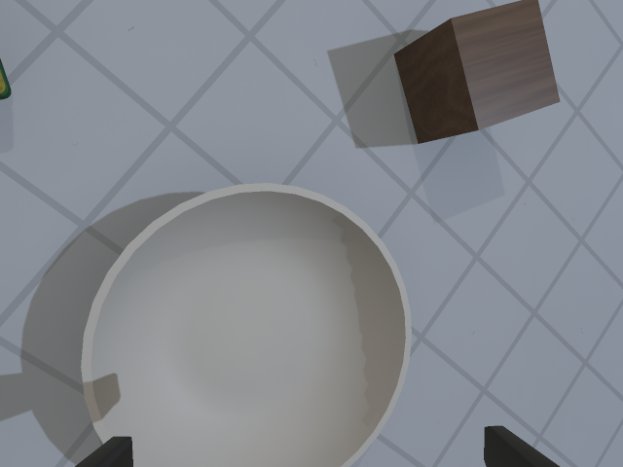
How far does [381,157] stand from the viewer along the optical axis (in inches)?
8.49

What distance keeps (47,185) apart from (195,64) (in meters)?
0.07

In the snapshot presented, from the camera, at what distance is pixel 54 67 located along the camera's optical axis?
16.9cm

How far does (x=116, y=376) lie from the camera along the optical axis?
0.17 m

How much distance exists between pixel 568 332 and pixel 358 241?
0.16 metres

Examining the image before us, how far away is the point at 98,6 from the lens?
17.3 centimetres

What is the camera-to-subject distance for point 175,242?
172 millimetres

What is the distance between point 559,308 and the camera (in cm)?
25.8

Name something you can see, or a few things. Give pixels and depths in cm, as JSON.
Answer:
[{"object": "block", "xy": [478, 71], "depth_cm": 17.9}, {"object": "bowl", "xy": [248, 334], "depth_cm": 19.6}]

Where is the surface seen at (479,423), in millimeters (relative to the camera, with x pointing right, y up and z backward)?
(91, -103, -245)

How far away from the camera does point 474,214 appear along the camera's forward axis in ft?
0.77

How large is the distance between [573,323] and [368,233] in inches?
6.28

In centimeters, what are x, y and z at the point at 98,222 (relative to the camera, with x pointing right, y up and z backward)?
(-8.3, 0.4, -17.8)

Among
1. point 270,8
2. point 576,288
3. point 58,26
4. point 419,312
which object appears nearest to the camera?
point 58,26

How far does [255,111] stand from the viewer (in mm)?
195

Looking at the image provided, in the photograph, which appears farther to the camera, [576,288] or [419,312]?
[576,288]
